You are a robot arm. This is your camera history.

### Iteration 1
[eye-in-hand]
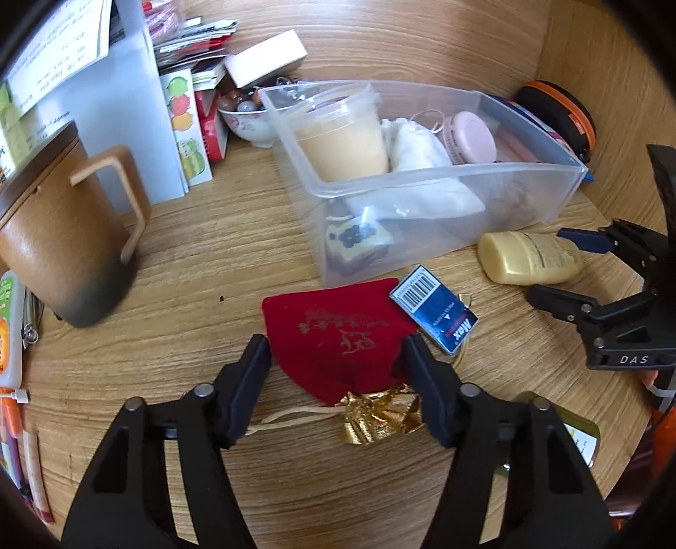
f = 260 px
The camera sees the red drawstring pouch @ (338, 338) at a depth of 11.0 centimetres.
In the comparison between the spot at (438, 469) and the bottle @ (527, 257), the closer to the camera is the spot at (438, 469).
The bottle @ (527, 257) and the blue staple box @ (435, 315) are 8.4 centimetres apart.

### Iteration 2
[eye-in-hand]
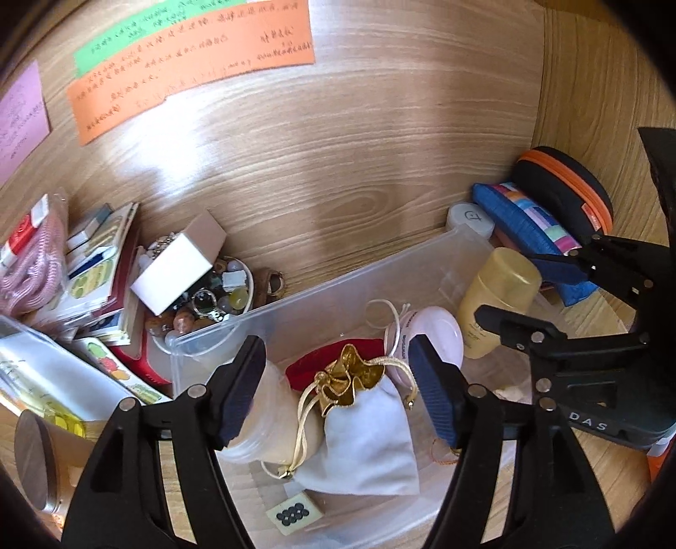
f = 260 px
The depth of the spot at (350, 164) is 23.1 centimetres.
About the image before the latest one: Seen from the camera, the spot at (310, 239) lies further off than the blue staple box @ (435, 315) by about 2.1 centimetres.
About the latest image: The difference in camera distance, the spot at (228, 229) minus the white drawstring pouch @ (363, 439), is 10.0 centimetres.
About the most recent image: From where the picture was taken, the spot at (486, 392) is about 7.0 centimetres away.
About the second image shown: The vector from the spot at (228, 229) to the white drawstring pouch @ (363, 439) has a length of 20.9 centimetres.
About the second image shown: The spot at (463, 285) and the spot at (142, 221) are 31.2 centimetres apart.
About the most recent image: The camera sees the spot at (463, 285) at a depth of 23.1 centimetres.
